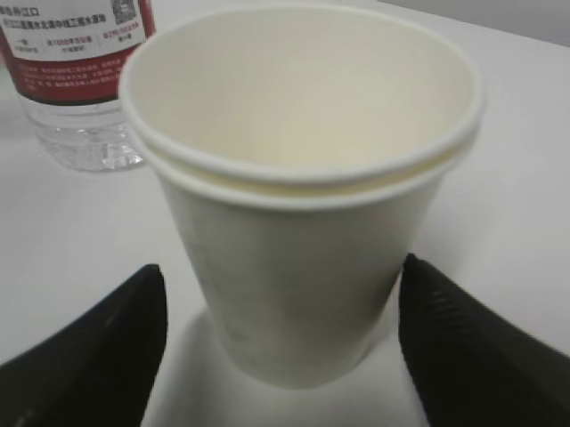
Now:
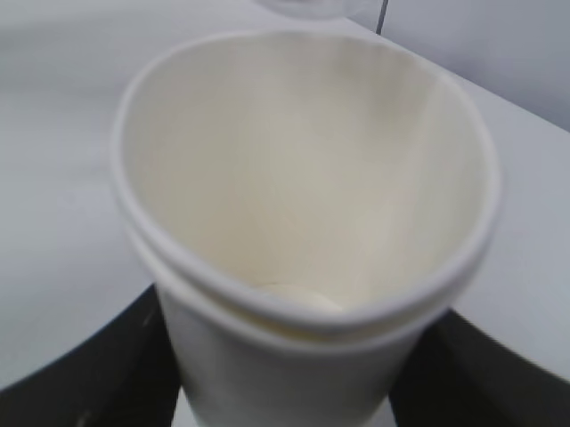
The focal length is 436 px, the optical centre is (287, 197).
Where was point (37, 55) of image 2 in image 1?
out of view
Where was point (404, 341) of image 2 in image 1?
on the gripper
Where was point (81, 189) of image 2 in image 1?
out of view
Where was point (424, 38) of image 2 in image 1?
out of view
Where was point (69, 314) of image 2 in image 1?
out of view
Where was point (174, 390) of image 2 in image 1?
on the gripper
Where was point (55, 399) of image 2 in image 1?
on the gripper
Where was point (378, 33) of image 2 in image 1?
out of view
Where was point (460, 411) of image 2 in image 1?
on the gripper
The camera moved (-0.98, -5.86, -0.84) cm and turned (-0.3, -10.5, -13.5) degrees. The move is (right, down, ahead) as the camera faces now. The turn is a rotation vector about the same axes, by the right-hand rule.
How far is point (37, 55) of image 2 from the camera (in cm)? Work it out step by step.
In image 1: out of view, so can't triangulate
Estimated depth: about 41.7 cm
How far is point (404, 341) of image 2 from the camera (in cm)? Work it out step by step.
In image 1: it moves with the camera, so can't triangulate
Estimated depth: about 9.3 cm
